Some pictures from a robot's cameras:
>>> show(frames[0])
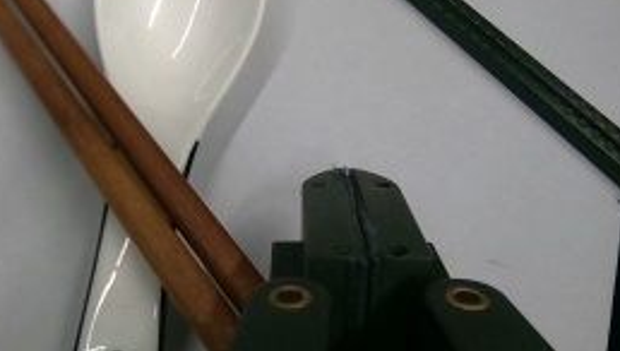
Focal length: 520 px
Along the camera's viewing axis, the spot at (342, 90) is 14.4cm out.
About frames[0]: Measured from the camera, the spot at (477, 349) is 6.0cm away.
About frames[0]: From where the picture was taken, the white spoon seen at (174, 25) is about 12.7cm away.
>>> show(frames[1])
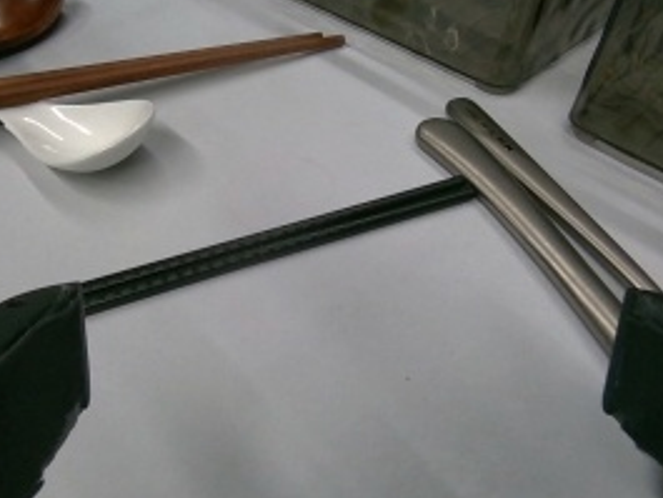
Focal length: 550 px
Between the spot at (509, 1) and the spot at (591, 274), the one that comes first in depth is the spot at (591, 274).
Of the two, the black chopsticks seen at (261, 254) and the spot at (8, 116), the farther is the spot at (8, 116).
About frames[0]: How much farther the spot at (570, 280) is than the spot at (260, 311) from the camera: 6.5cm.
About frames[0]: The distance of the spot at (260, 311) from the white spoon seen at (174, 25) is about 8.5cm.
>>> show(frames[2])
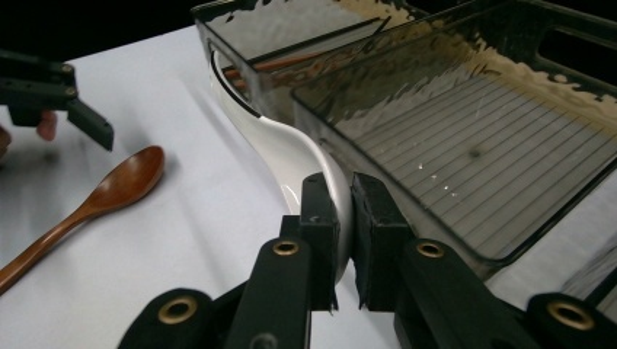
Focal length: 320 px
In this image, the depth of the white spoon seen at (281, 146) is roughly 11.2cm.
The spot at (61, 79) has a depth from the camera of 24.0cm.
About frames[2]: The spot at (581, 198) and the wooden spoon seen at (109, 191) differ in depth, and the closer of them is the spot at (581, 198).
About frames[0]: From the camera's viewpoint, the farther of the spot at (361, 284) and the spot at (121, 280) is the spot at (121, 280).
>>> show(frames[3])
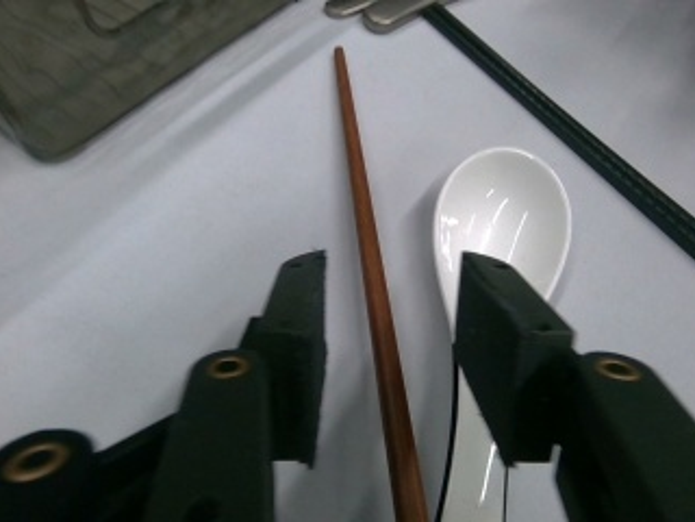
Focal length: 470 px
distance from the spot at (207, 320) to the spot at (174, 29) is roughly 10.9cm
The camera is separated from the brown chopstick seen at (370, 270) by 14.0cm.
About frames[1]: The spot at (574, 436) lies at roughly 13.8cm from the camera.
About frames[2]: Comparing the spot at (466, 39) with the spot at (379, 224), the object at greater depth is the spot at (466, 39).
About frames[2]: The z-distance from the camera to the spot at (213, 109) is 32.4cm.
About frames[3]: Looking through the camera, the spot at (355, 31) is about 21.3cm away.
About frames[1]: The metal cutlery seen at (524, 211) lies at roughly 18.3cm from the camera.
